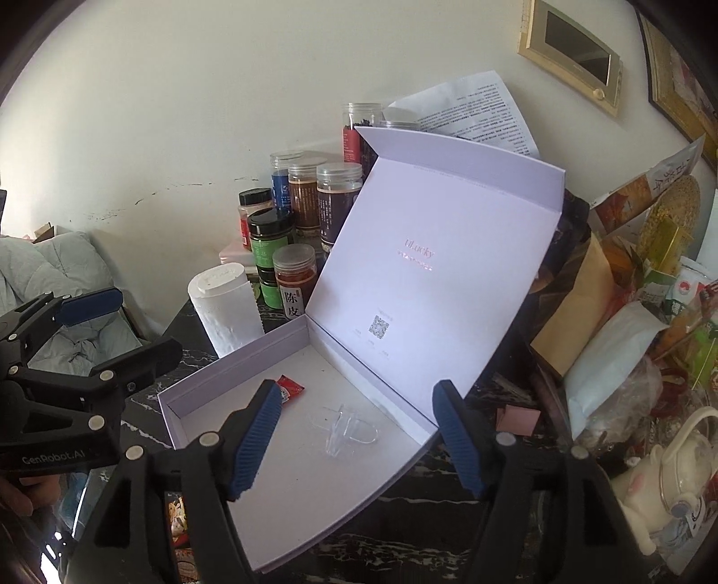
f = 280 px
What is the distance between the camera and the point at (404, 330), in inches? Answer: The depth is 10.4 in.
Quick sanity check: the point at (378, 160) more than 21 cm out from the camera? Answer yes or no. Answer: yes
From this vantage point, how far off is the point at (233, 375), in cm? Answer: Close to 31.8 cm.
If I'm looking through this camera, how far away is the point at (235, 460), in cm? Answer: Roughly 6.7 cm.
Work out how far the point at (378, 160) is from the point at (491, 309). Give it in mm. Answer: 223 mm
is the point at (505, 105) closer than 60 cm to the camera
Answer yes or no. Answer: yes
